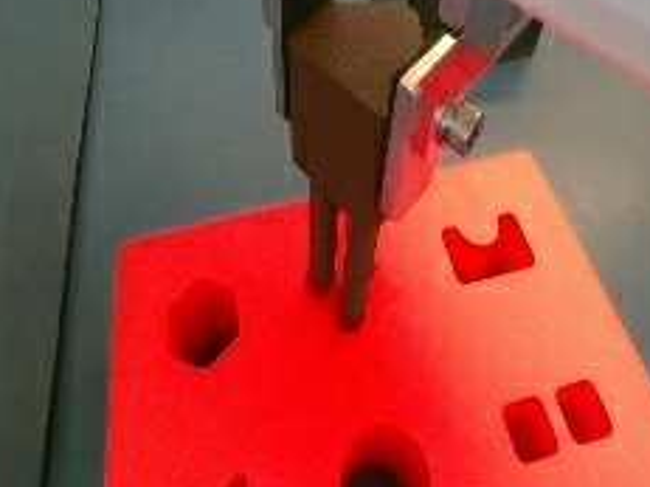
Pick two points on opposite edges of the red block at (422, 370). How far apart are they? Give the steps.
Real size: about 23.3 cm
Edge pixels: (113, 370), (642, 370)
Size in the image = 642 - 113 = 529 px
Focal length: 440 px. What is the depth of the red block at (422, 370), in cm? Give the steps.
Depth = focal length * real size / size in the image = 440 * 23.3 / 529 = 19.4 cm
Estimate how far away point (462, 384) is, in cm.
18.9
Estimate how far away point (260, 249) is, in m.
0.223
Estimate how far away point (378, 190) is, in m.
0.142
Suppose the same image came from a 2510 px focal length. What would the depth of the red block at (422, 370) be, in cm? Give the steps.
Depth = focal length * real size / size in the image = 2510 * 23.3 / 529 = 110.6 cm
